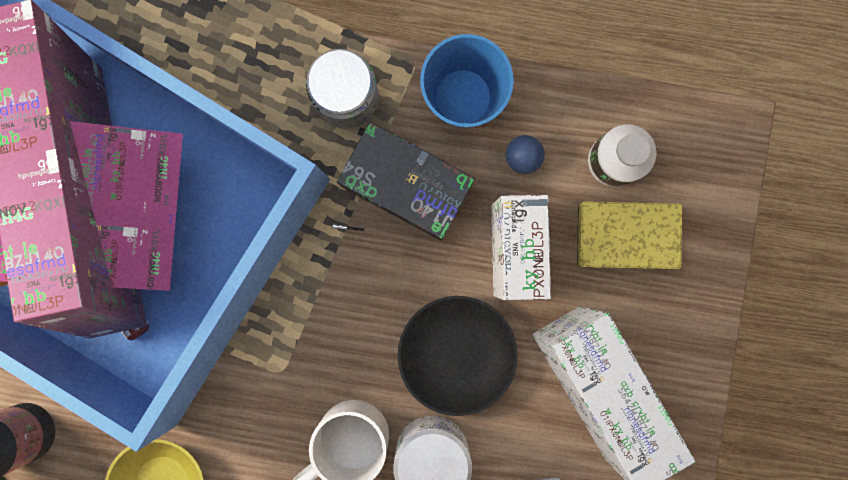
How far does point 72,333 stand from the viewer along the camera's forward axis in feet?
3.60

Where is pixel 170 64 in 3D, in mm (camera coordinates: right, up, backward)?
(-263, 182, -1226)

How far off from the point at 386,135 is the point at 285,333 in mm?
235

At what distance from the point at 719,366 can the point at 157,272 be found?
22.64 inches

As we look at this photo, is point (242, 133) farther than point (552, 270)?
No

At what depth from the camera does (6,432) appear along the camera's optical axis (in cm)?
109.0

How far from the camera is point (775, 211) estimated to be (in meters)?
2.04

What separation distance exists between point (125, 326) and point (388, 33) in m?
1.04

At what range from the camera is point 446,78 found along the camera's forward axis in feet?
4.01

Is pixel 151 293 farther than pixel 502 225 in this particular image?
Yes

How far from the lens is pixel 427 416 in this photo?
47.58 inches

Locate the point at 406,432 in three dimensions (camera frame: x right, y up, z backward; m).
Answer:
(-0.017, -0.190, -1.163)

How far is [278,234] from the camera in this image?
1.09m

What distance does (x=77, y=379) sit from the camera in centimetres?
111.2

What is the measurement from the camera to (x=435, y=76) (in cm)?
118.1

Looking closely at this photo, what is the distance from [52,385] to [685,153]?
663 millimetres
